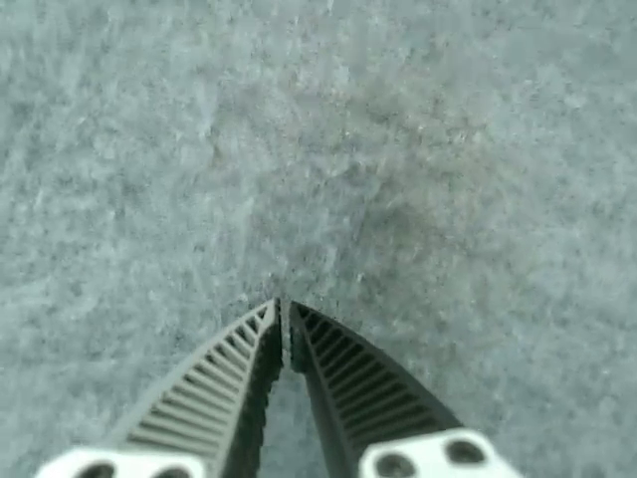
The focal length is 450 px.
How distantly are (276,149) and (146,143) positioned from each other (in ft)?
0.15

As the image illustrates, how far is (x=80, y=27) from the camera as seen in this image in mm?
165

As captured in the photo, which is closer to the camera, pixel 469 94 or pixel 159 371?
pixel 159 371

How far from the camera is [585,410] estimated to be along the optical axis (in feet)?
0.54

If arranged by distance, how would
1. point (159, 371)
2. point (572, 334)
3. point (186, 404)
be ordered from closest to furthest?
point (186, 404)
point (159, 371)
point (572, 334)

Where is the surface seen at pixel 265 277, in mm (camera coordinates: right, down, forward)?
(-18, 13, 156)

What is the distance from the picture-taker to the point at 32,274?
143 millimetres

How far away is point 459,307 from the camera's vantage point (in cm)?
16.6

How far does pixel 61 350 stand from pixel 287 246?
0.08 metres

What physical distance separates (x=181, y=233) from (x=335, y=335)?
0.231 feet

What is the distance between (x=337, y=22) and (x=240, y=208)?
0.302ft

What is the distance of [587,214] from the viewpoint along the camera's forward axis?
7.38 inches

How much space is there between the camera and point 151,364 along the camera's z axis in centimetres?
14.2

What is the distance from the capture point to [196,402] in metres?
0.09

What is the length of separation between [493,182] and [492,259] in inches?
1.26

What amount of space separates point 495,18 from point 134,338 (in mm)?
203

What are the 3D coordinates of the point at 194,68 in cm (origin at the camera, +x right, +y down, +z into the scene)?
(-4.6, -6.5, 17.0)

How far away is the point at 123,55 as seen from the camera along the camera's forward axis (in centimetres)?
16.6

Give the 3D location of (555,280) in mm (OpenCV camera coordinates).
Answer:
(94, 16, 177)

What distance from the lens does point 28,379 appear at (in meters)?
0.13

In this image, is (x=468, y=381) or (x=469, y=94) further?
(x=469, y=94)

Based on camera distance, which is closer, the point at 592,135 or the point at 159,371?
the point at 159,371

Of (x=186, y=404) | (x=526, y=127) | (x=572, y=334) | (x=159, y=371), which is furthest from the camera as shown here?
(x=526, y=127)
